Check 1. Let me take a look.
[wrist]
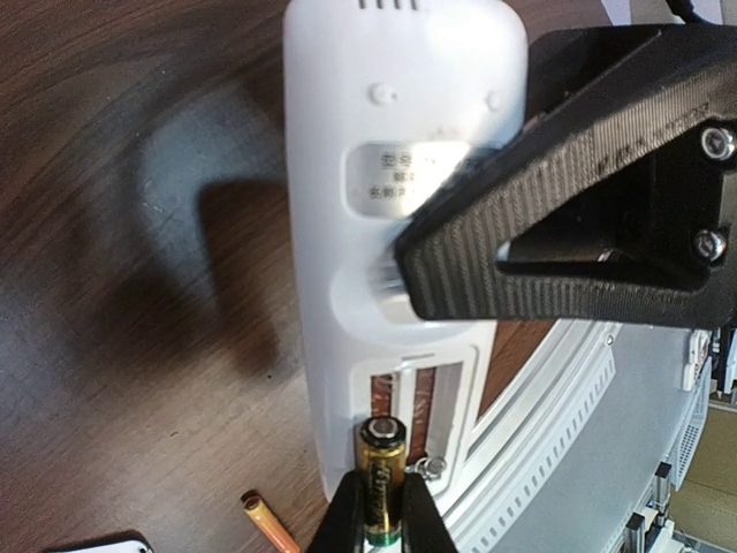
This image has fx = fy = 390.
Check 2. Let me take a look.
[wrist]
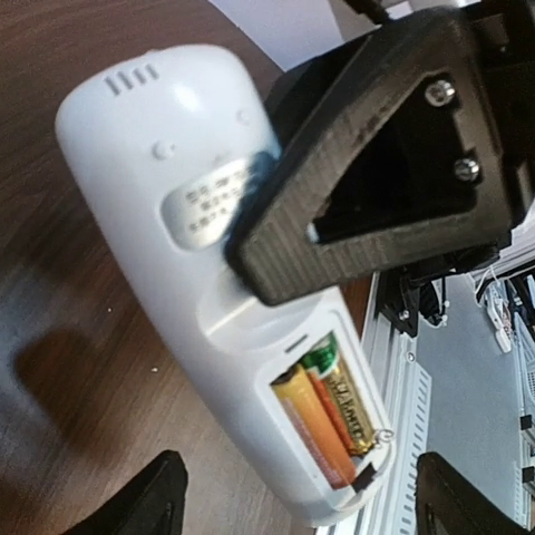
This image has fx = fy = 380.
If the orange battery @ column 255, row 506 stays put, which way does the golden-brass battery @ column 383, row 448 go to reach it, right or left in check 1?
Left.
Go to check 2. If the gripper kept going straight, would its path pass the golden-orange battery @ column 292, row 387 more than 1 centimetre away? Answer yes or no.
Yes.
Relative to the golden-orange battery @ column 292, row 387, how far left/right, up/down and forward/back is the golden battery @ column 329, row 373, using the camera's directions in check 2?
0.9 centimetres right, 0.2 centimetres up, 0.6 centimetres forward.
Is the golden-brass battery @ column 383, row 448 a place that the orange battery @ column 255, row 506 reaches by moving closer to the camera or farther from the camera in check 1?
Closer.
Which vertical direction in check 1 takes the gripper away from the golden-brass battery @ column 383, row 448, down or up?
Down.
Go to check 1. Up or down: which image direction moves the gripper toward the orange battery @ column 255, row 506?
Down.
